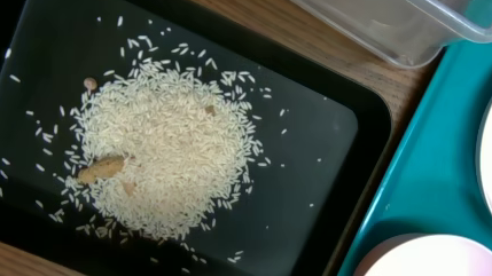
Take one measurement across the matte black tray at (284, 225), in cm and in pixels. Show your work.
Actual size ≈ 19.0 cm
Edge pixels: (93, 275), (197, 6)
Size in pixels = √((197 - 93)² + (275 - 6)²) = 288 px
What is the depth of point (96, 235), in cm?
27.7
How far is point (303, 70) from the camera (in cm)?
25.5
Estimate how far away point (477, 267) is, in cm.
28.5
